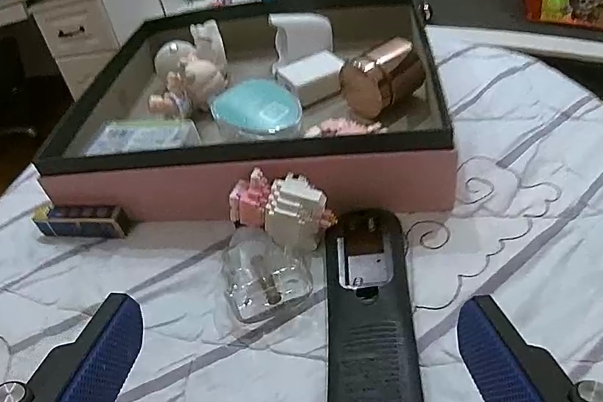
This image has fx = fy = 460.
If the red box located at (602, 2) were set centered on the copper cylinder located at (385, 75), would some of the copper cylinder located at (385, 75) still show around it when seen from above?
no
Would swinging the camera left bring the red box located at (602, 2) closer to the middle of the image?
no
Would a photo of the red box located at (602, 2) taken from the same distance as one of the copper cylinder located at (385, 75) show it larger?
yes
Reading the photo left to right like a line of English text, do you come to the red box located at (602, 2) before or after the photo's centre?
after
